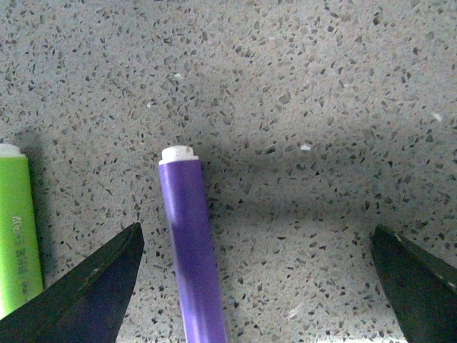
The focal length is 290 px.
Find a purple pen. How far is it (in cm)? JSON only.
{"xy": [180, 168], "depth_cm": 9.7}
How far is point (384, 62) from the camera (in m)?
0.102
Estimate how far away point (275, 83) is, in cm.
10.6
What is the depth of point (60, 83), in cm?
11.7
